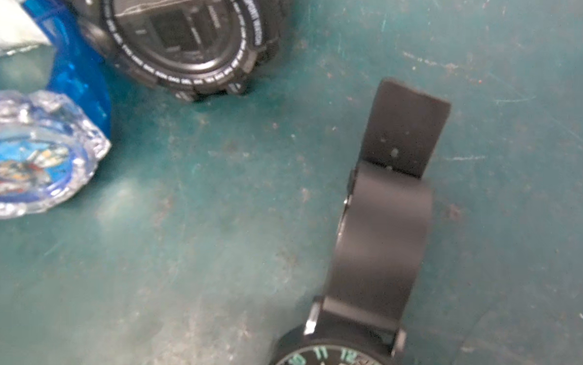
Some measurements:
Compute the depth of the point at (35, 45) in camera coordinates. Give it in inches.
approximately 5.9 inches
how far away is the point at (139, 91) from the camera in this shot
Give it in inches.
approximately 5.5 inches
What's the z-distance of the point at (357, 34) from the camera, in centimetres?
approximately 13.9 centimetres
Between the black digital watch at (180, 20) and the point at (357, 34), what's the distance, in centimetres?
approximately 7.0 centimetres
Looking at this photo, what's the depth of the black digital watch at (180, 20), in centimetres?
approximately 10.6 centimetres
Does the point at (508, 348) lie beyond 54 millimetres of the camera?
yep
